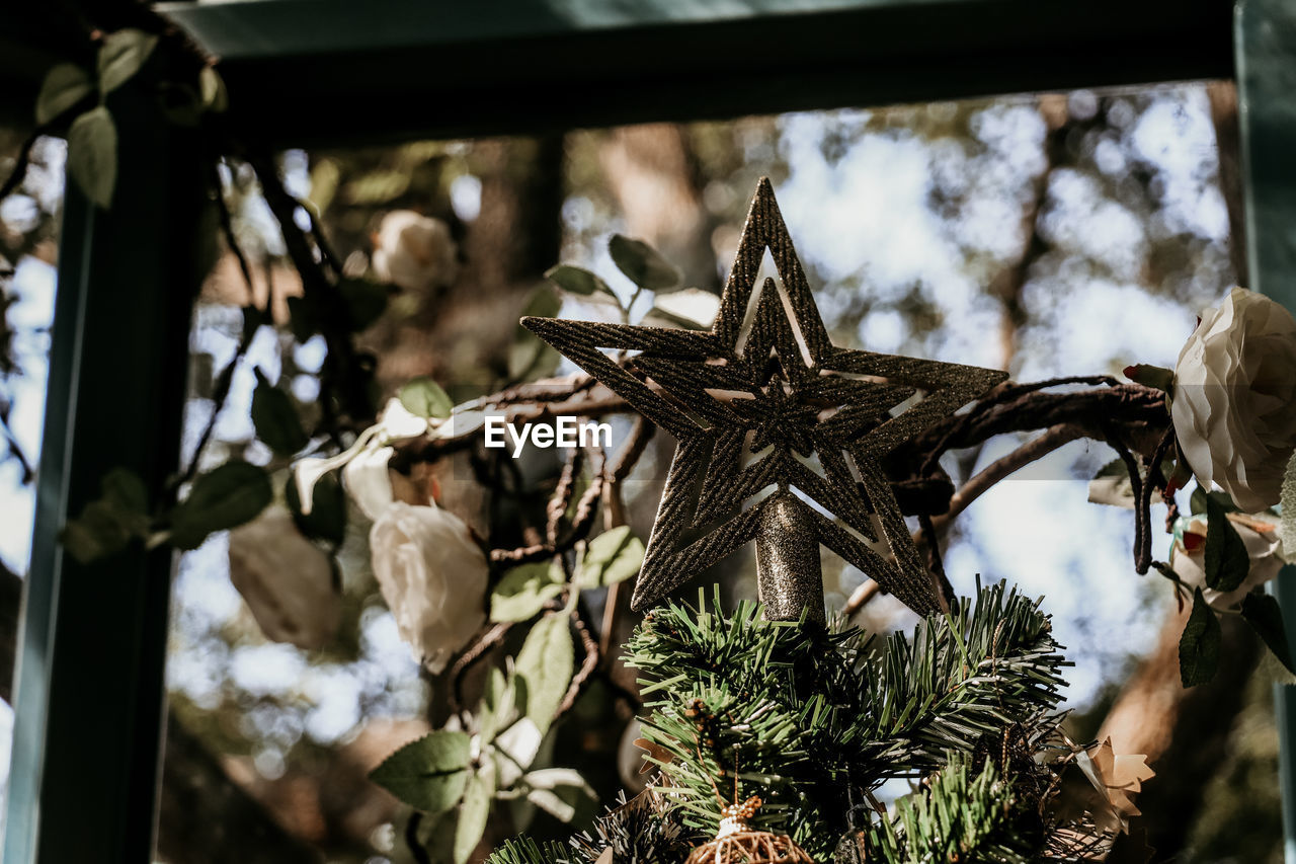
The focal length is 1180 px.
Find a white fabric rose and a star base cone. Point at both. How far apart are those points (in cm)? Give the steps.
White fabric rose: at (429, 578), depth ≈ 60.0 cm
Star base cone: at (790, 562), depth ≈ 45.7 cm
Gap across the image ≈ 16.8 cm
Depth gap = 60.0 - 45.7 = 14.3 cm
Distance = sqrt(gap across the image^2 + depth gap^2) = sqrt(16.8^2 + 14.3^2) = 22.1 cm
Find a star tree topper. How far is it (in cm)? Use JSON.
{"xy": [776, 430], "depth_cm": 47.0}
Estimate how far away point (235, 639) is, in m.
0.745
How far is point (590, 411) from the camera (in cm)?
64.8
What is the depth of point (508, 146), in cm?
76.9
